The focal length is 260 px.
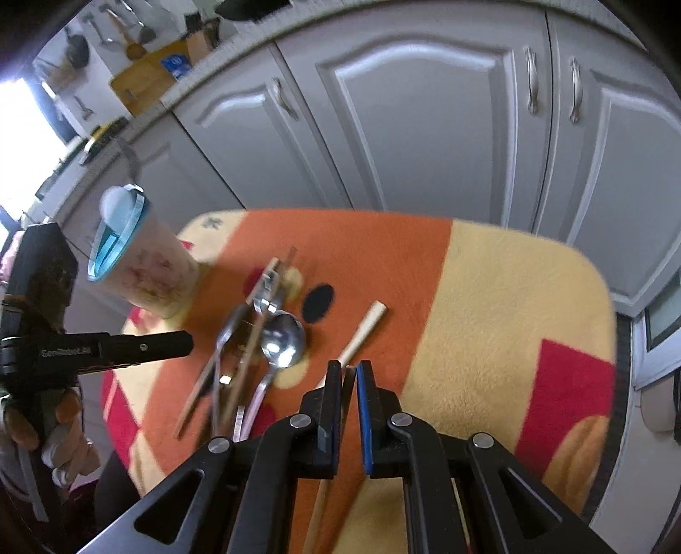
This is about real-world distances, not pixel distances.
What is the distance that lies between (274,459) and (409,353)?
0.415 ft

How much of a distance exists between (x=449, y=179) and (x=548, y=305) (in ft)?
1.273

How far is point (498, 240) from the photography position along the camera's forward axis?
0.614ft

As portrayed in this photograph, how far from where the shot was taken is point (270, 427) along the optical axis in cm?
7.5

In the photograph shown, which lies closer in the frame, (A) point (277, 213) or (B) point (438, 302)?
(B) point (438, 302)

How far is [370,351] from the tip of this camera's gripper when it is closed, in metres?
0.054

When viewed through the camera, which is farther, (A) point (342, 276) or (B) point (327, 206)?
(B) point (327, 206)

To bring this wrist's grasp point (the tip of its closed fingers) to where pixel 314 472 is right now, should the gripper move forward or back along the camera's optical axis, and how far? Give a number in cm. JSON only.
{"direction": "back", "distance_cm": 6.5}

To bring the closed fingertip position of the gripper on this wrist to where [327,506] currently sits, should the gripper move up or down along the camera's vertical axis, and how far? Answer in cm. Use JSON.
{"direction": "down", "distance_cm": 9.6}

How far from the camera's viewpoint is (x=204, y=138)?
0.588 m

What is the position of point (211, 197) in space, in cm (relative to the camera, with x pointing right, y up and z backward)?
(-44.0, 35.3, -74.9)

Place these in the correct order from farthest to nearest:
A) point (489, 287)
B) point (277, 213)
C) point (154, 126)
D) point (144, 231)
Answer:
point (154, 126) > point (277, 213) > point (144, 231) > point (489, 287)

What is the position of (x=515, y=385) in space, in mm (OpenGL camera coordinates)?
(109, -52, -134)

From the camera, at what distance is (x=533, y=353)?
138 millimetres

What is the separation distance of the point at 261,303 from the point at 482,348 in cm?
18.0

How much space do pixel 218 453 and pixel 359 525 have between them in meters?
0.123

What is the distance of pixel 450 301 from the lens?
0.178m

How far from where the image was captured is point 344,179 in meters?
0.576

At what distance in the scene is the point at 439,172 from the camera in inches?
17.37

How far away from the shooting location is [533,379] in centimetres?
13.1

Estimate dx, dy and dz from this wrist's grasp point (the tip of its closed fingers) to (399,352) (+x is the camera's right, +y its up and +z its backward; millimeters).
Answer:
(37, 3, -44)

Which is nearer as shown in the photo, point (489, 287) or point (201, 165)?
point (489, 287)

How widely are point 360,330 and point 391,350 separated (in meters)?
0.027

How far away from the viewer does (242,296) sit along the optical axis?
25.2 centimetres

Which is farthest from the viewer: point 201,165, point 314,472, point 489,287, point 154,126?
point 201,165

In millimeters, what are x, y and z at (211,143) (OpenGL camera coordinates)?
(-387, 468, -600)

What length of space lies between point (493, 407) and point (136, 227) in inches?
13.36
